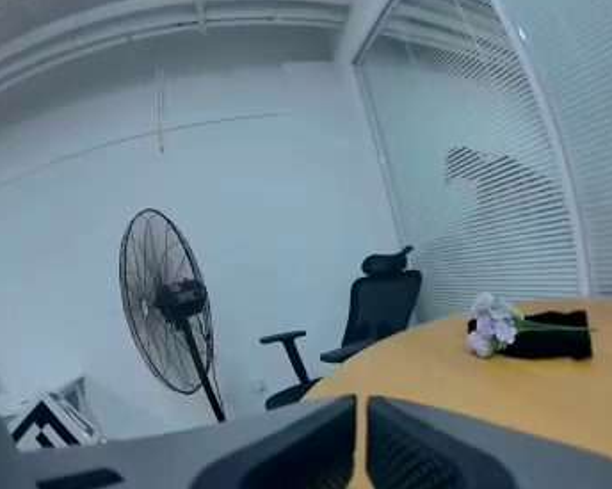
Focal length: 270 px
Prompt: Compute the depth of point (228,132) in camera coordinates. [m]
Response: 1.80 m

Prompt: Report the depth value at point (436,228). [m]
Response: 1.29 m

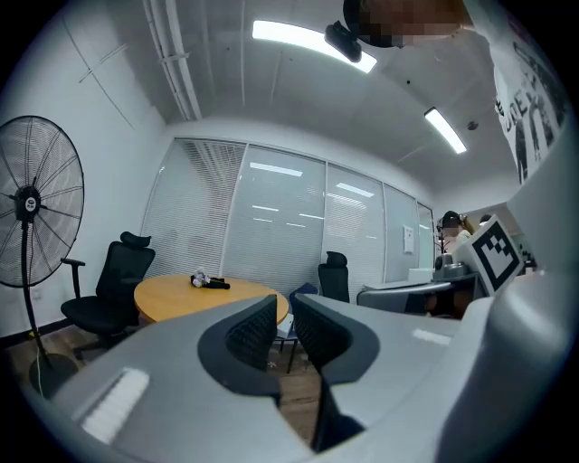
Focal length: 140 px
Prompt: Compute the depth of point (217,208) in camera coordinates. [m]
Response: 1.44 m

Prompt: Report the depth value at point (220,184). [m]
Response: 1.49 m

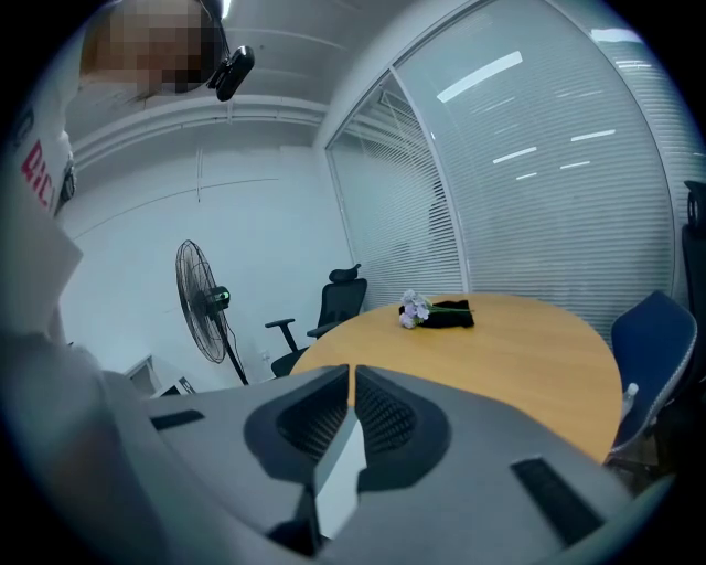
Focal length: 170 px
Prompt: Compute the depth of point (211,313) in camera coordinates. [m]
Response: 0.86 m

Prompt: Report the depth value at point (446,247). [m]
Response: 0.90 m

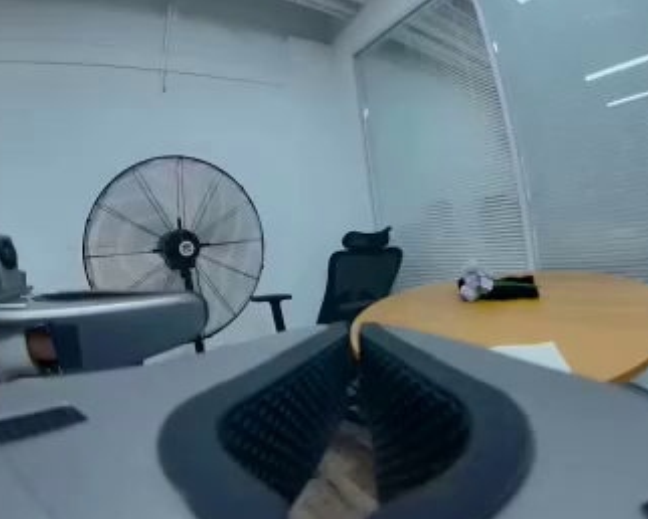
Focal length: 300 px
Prompt: Compute the depth of point (341,155) in camera coordinates. [m]
Response: 2.20 m

Prompt: Report the depth value at point (449,228). [m]
Response: 1.63 m

